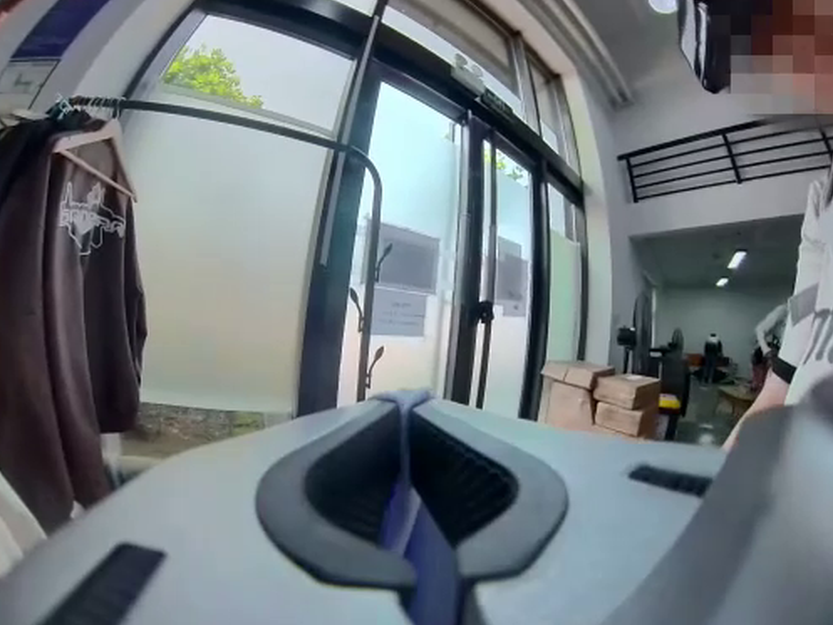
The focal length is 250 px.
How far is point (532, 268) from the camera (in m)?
1.804
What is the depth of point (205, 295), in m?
0.786
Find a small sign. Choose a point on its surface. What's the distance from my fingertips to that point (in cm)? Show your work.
Where the fingertips would meet: at (417, 392), depth: about 11.0 cm
Small sign: at (398, 314), depth: about 117.6 cm
Ahead = object depth - fingertip depth = 117.6 - 11.0 = 106.6 cm
Right of the fingertips: about -1.7 cm
Down from the fingertips: about 12.6 cm
Straight-line distance = sqrt(ahead^2 + right^2 + down^2) = sqrt(106.6^2 + (-1.7)^2 + 12.6^2) = 107.4 cm
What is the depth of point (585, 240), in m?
2.344
